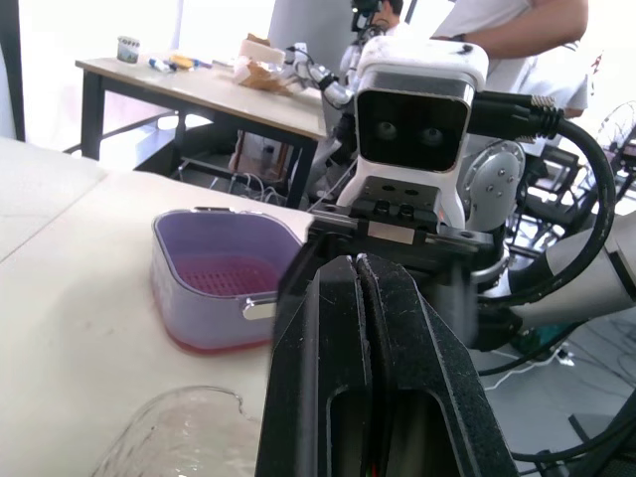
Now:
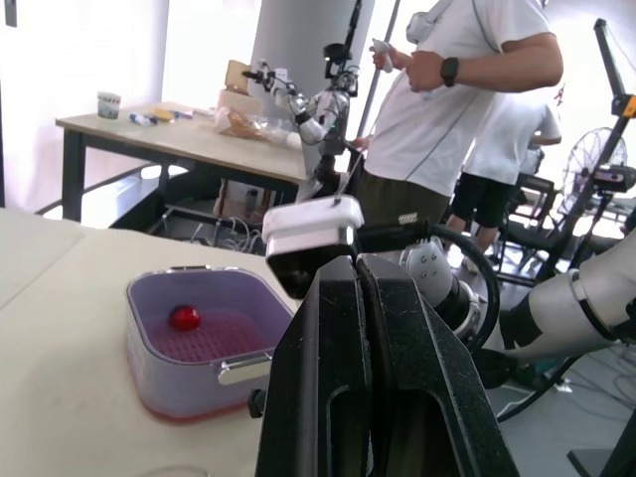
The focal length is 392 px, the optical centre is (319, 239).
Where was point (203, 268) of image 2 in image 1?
[227, 211]
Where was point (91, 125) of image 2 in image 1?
[111, 68]
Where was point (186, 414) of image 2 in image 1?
[210, 347]
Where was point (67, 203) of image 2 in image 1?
[86, 147]
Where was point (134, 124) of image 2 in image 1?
[153, 70]
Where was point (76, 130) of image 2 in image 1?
[95, 72]
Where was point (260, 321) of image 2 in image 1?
[283, 265]
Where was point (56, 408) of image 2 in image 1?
[87, 332]
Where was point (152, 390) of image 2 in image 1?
[179, 320]
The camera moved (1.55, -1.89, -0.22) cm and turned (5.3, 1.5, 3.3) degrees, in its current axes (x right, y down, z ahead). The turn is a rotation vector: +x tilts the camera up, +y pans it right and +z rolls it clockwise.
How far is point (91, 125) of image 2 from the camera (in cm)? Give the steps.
Same point in image 1: (111, 68)
Lens distortion: small
With the camera's turn undone = (111, 68) rotated by (-5.3, -1.5, -3.3) degrees = (97, 120)
Parallax in x = 97 - 91 = 6 px, too small to triangulate
Depth ≈ 116.0 cm
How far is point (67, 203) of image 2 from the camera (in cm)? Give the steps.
Same point in image 1: (86, 147)
Lens distortion: small
With the camera's turn undone = (86, 147) rotated by (-5.3, -1.5, -3.3) degrees = (72, 197)
Parallax in y = 197 - 203 = -6 px, too small to triangulate
Depth ≈ 120.8 cm
